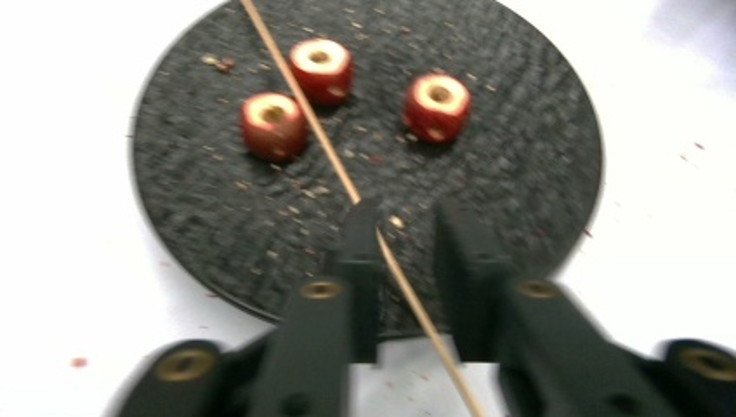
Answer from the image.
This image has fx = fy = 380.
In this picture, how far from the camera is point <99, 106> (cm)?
19.3 centimeters
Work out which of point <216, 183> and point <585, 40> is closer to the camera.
point <216, 183>
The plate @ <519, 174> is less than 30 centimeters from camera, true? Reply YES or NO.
YES
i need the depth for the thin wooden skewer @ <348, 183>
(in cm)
16.5 centimeters
